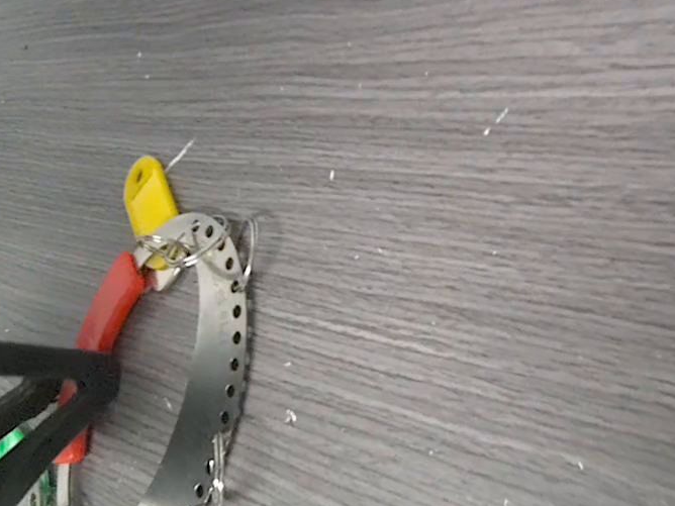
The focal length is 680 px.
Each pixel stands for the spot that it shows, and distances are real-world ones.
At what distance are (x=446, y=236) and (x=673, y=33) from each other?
73 millimetres

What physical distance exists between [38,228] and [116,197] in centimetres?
6.0

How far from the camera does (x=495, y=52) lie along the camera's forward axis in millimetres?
186

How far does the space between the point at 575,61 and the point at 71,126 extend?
24.3cm

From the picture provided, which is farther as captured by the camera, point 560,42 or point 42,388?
point 42,388

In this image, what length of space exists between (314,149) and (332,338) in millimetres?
59

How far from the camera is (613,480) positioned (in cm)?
13.9

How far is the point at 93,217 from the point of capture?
30.9cm

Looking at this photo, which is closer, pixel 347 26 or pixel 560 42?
pixel 560 42

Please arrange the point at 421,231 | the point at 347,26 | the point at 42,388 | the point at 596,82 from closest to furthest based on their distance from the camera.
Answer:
the point at 596,82
the point at 421,231
the point at 347,26
the point at 42,388

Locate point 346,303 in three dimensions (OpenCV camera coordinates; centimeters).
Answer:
(0.4, 1.5, 20.4)

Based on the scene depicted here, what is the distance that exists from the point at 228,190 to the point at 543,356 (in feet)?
0.443

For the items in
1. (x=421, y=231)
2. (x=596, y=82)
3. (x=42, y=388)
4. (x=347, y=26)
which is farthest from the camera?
(x=42, y=388)

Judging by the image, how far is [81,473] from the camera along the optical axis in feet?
0.914

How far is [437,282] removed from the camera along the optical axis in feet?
0.601

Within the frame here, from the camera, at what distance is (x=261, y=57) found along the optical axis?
10.00 inches

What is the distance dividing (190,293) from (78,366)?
4.6 centimetres

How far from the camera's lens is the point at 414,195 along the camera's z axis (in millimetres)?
195

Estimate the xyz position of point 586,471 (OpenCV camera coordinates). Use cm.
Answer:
(5.7, 4.7, 14.4)

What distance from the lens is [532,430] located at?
0.155 m

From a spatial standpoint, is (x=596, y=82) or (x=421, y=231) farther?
(x=421, y=231)

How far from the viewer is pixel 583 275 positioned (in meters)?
0.154

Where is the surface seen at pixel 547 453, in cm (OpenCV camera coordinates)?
(5.0, 4.5, 15.1)
